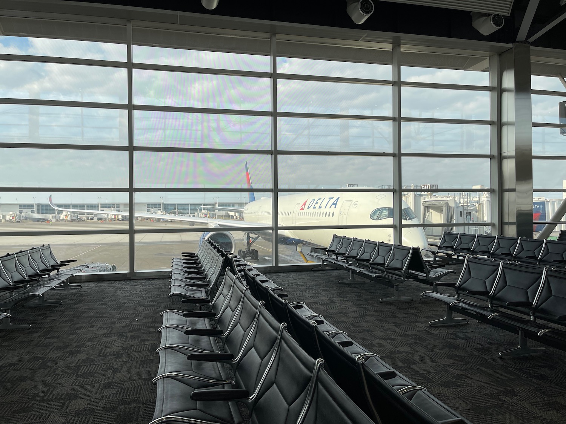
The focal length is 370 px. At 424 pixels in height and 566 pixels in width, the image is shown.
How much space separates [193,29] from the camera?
7730 millimetres

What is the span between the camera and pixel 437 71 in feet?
30.1

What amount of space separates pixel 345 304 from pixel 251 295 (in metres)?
3.16

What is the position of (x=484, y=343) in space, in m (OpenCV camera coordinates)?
(2.01, 1.31, 3.72)

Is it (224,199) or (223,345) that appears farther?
(224,199)

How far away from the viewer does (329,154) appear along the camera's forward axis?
331 inches

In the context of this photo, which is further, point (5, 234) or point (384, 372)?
point (5, 234)

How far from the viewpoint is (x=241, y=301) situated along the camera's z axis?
243 centimetres

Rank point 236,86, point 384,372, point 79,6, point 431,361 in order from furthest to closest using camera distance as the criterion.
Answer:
1. point 236,86
2. point 79,6
3. point 431,361
4. point 384,372

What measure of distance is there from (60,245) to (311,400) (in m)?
7.38

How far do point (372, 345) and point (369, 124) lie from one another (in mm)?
6159

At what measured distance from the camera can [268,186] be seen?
8.12 metres

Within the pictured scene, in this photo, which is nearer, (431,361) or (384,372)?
(384,372)

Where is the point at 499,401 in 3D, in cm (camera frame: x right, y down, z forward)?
(148, 130, 256)

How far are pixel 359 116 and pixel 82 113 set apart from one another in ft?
19.1

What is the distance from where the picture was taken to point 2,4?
6680mm

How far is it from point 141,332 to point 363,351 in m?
2.62

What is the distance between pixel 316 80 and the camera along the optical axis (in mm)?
8367

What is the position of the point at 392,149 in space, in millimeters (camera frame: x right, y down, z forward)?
(2571, -1469, 8766)

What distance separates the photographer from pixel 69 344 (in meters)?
3.71

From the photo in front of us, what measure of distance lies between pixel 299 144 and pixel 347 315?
180 inches

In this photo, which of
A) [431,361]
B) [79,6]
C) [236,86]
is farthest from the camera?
[236,86]

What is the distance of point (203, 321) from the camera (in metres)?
3.11
